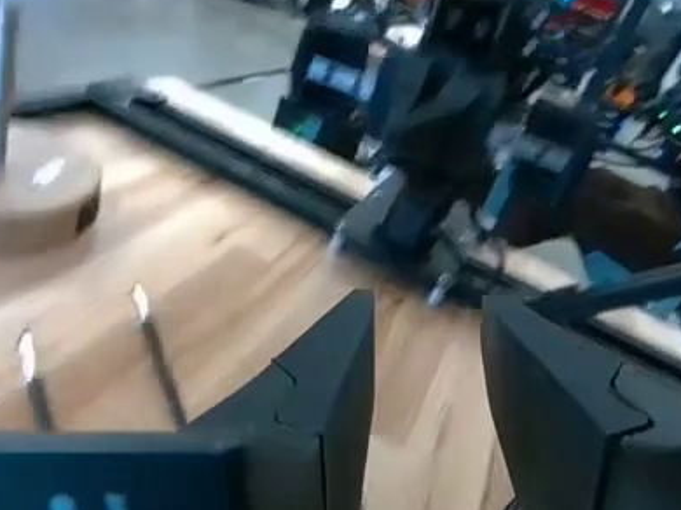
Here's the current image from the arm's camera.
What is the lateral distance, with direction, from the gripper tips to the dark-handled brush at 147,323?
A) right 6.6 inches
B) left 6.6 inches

B

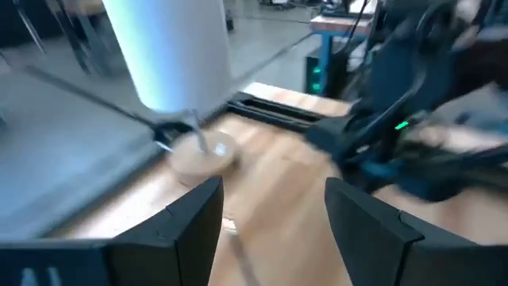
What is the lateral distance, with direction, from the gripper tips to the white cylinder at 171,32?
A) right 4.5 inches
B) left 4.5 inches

B

